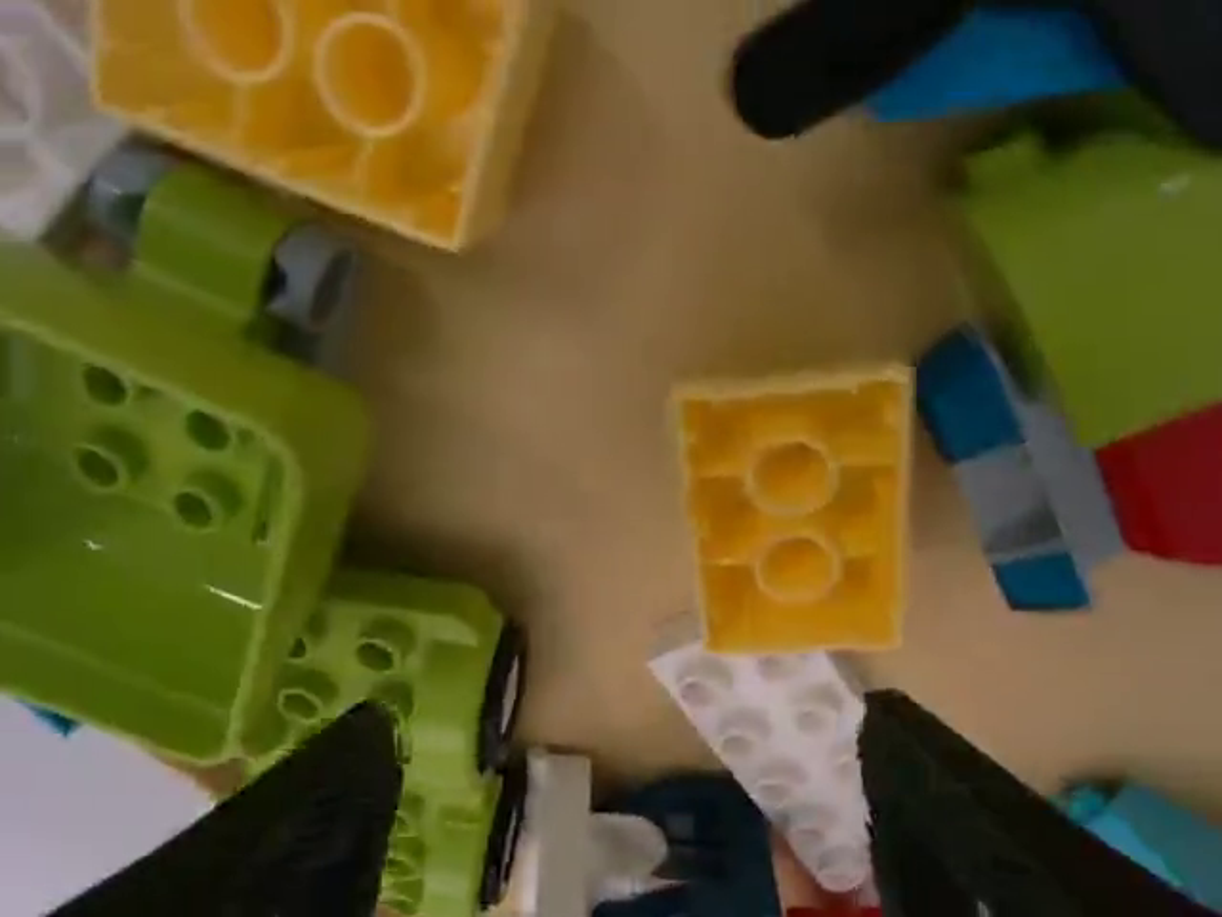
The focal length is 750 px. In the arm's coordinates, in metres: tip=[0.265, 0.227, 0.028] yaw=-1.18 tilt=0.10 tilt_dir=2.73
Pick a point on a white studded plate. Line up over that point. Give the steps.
White studded plate: at (774, 747)
Going straight down, the gripper lands at: (650, 499)
Error right in the image ≈ 0.027 m
Error up in the image ≈ -0.052 m
Image right, in the arm's axes = (cos(yaw), sin(yaw)) = (cos(-1.18), sin(-1.18)) = (0.381, -0.925)
Image up, in the arm's axes = (-sin(yaw), cos(yaw)) = (0.925, 0.381)
Move = error right × image right + error up × image up = 0.027 × (0.381, -0.925) + (-0.052) × (0.925, 0.381) = (-0.038, -0.045) m
Target = tip + move = (0.265, 0.227) + (-0.038, -0.045) = (0.227, 0.182) m
Distance to move = √((-0.038)² + (-0.045)²) = 0.059 m
Lined up before moving (within 0.02 m)? 0.059 ≥ 0.02, so no
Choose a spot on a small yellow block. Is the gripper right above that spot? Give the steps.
Small yellow block: at (793, 512)
Going straight down, the gripper lands at: (650, 499)
Error right in the image ≈ 0.024 m
Error up in the image ≈ 0.013 m
Image right, in the arm's axes = (cos(yaw), sin(yaw)) = (cos(-1.18), sin(-1.18)) = (0.381, -0.925)
Image up, in the arm's axes = (-sin(yaw), cos(yaw)) = (0.925, 0.381)
Move = error right × image right + error up × image up = 0.024 × (0.381, -0.925) + 0.013 × (0.925, 0.381) = (0.021, -0.017) m
Target = tip + move = (0.265, 0.227) + (0.021, -0.017) = (0.286, 0.210) m
Distance to move = √(0.021² + (-0.017)²) = 0.027 m
Lined up (within 0.02 m)? 0.027 ≥ 0.02, so no
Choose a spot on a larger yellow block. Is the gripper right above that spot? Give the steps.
Larger yellow block: at (468, 161)
Going straight down, the gripper lands at: (650, 499)
Error right in the image ≈ -0.023 m
Error up in the image ≈ 0.064 m
Image right, in the arm's axes = (cos(yaw), sin(yaw)) = (cos(-1.18), sin(-1.18)) = (0.381, -0.925)
Image up, in the arm's axes = (-sin(yaw), cos(yaw)) = (0.925, 0.381)
Move = error right × image right + error up × image up = -0.023 × (0.381, -0.925) + 0.064 × (0.925, 0.381) = (0.050, 0.046) m
Target = tip + move = (0.265, 0.227) + (0.050, 0.046) = (0.315, 0.273) m
Distance to move = √(0.050² + 0.046²) = 0.068 m
Lined up (within 0.02 m)? 0.068 ≥ 0.02, so no
